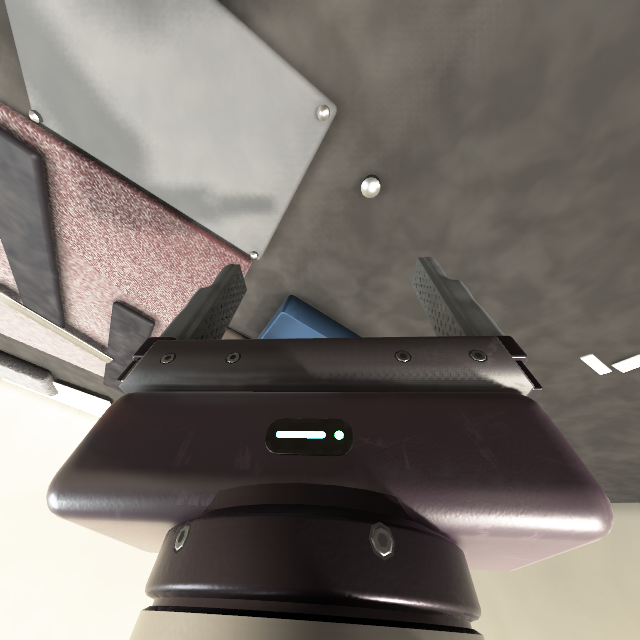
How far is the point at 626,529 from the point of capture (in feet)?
2.328

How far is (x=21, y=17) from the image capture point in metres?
0.242

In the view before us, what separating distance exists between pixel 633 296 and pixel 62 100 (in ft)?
2.420

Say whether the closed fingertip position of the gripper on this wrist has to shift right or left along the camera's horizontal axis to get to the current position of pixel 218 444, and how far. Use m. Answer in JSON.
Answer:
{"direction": "left", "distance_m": 0.027}

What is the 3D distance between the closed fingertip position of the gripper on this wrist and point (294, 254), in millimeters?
235

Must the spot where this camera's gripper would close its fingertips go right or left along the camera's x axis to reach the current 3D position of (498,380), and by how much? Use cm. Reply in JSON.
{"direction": "right", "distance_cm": 4.1}

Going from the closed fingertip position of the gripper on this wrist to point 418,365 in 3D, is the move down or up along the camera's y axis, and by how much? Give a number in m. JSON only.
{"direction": "down", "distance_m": 0.042}

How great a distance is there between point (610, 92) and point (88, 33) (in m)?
0.478

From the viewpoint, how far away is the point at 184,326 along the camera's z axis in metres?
0.109

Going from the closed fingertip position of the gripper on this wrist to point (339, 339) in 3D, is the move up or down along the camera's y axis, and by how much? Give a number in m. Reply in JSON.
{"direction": "down", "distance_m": 0.036}

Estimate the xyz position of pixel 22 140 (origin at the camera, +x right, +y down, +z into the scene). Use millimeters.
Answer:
(-401, -242, 332)

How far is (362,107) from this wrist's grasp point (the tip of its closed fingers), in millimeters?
204

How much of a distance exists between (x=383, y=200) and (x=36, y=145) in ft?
1.544

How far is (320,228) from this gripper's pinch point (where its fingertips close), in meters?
0.206

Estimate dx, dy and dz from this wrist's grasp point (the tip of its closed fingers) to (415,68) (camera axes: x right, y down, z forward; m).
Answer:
(0.081, -0.195, 0.059)

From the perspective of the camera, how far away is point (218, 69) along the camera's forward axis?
0.238 meters

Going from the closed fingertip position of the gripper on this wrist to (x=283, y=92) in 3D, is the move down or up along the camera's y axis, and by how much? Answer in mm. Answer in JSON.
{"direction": "up", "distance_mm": 192}

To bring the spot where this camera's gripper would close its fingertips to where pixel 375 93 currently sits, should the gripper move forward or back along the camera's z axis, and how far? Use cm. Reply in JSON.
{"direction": "forward", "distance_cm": 7.5}

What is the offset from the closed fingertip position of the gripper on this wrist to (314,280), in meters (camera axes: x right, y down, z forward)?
(-0.014, -0.035, 0.246)

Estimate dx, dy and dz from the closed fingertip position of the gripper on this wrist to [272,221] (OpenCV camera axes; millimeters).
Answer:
(-69, -104, 174)
